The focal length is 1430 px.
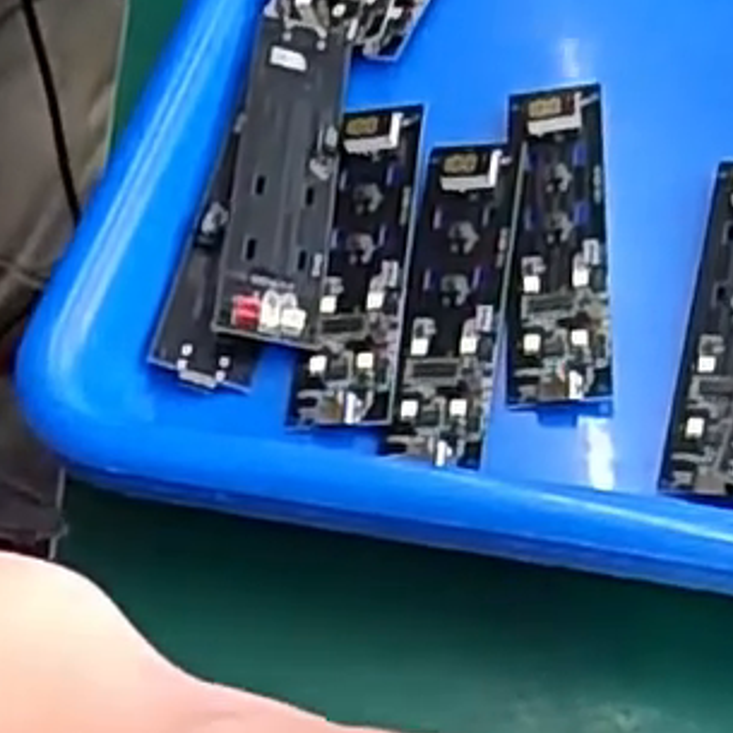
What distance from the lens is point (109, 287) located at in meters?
0.32

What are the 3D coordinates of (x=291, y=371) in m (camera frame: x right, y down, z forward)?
(-0.016, 0.001, 0.321)

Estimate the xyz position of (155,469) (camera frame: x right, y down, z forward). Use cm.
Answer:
(-4.1, 2.0, 28.1)

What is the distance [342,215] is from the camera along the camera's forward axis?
338mm

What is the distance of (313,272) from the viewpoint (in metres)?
0.33

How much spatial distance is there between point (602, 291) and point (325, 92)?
0.09 metres

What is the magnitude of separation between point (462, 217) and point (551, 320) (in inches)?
1.37

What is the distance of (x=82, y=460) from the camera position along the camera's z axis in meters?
0.29

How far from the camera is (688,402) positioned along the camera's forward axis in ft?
0.99

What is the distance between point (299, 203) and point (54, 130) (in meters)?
0.30

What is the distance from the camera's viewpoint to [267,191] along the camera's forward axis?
0.34m

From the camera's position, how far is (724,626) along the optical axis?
28.6 centimetres

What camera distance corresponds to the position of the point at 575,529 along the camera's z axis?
260 mm

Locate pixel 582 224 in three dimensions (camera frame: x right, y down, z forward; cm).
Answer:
(5.0, -3.3, 32.9)

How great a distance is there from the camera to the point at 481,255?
326 millimetres

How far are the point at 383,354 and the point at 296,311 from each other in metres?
0.02

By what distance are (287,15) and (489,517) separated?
0.16 metres
